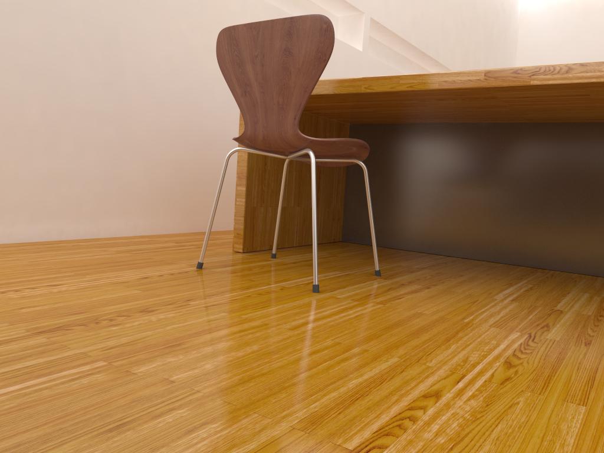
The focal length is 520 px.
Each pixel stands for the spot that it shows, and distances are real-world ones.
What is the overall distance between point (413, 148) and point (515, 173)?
0.44m

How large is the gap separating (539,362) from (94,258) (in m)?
1.26

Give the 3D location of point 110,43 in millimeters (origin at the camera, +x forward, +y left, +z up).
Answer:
(2023, 742, 708)

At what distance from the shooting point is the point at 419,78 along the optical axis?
1508mm

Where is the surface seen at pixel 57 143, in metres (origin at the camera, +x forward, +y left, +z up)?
(1.89, 0.88, 0.30)

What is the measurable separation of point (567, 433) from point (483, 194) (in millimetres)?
1612

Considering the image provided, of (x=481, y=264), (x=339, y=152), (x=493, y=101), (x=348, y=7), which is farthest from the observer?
(x=348, y=7)

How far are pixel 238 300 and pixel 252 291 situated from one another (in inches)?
4.1

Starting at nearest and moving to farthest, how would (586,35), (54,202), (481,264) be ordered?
(54,202), (481,264), (586,35)

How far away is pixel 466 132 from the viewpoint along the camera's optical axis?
2.16m

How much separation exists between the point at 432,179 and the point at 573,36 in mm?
5945

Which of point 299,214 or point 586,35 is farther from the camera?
point 586,35

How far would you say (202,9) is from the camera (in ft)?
7.86

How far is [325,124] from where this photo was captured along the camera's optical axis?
228 centimetres

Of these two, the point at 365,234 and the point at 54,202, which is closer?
the point at 54,202

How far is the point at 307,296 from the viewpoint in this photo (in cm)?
126

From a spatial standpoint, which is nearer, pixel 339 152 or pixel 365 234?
pixel 339 152

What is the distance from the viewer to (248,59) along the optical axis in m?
1.41

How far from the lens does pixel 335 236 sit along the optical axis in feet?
8.06

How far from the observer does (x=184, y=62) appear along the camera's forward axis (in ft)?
7.68

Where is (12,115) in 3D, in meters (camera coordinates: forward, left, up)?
(1.75, 0.97, 0.37)

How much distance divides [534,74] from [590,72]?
125 mm

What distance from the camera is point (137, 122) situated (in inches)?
85.2
